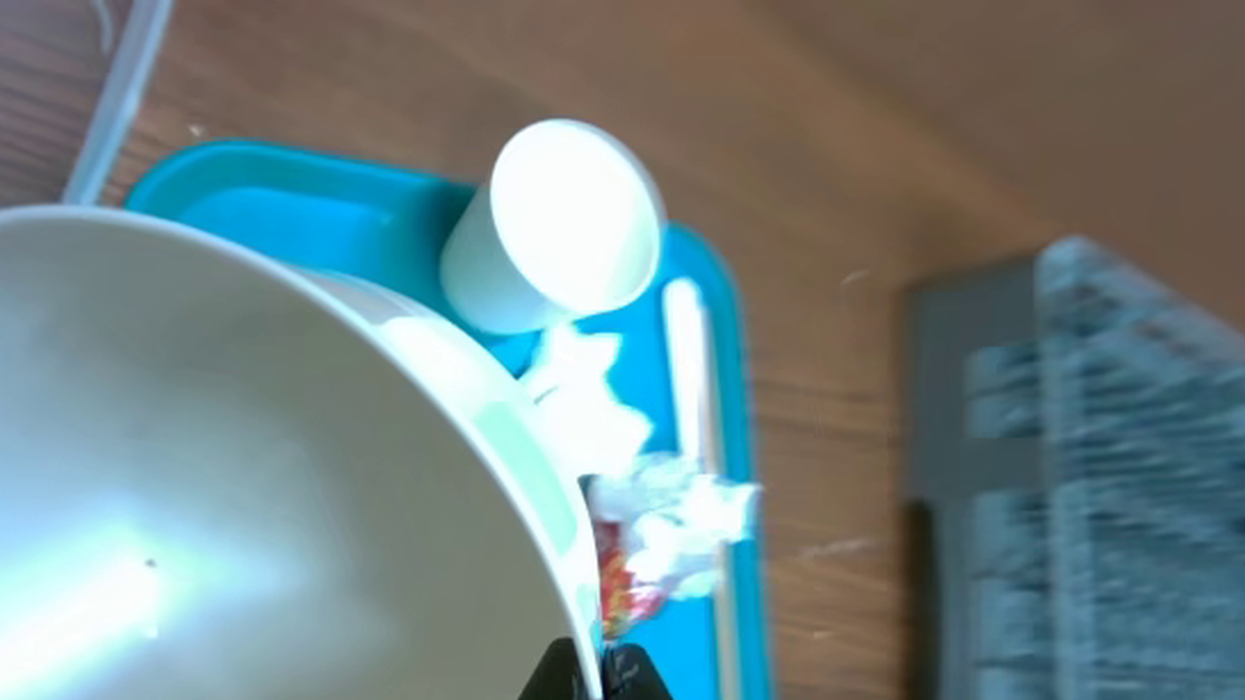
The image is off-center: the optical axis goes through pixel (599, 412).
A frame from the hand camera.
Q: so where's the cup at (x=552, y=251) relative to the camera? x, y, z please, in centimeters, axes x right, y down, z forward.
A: (-1.9, -6.7, 31.3)
